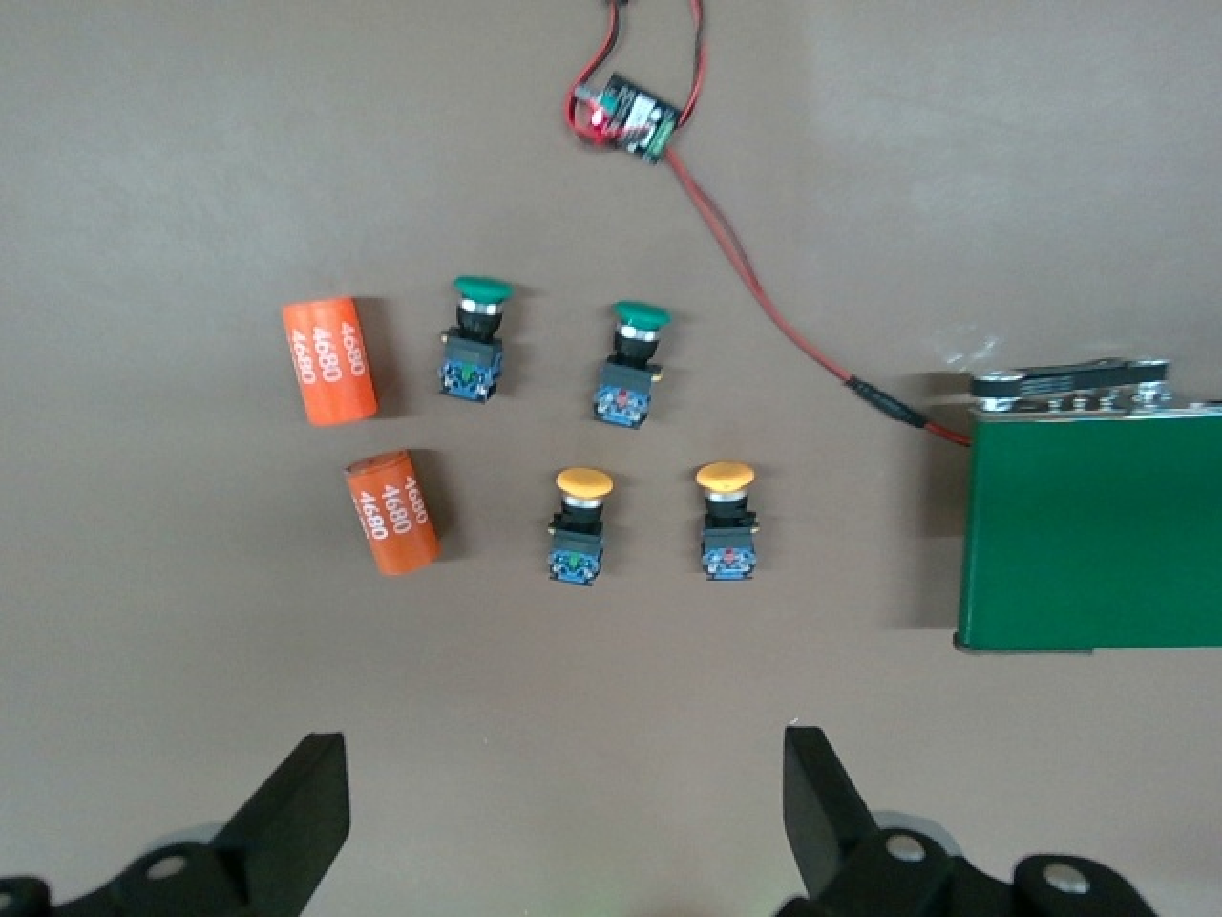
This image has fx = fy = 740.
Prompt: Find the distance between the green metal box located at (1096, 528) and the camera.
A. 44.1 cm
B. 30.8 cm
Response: A.

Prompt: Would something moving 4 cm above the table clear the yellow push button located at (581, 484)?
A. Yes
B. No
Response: A.

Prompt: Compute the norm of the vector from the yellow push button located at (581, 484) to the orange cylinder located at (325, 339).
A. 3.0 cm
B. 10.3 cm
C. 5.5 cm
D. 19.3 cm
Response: D.

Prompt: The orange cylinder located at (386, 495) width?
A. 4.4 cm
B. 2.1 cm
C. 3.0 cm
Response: A.

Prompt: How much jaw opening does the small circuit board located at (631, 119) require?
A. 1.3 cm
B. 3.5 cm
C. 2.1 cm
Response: B.

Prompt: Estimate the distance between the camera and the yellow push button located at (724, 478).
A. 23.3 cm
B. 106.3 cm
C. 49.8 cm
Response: C.

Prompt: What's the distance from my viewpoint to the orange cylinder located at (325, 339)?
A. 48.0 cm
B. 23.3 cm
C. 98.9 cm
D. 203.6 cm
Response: A.

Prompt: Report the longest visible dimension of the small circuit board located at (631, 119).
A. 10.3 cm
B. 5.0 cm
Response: B.

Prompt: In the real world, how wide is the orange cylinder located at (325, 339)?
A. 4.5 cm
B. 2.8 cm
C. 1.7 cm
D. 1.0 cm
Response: A.

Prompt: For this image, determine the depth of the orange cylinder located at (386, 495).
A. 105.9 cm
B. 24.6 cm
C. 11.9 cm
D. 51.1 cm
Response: D.

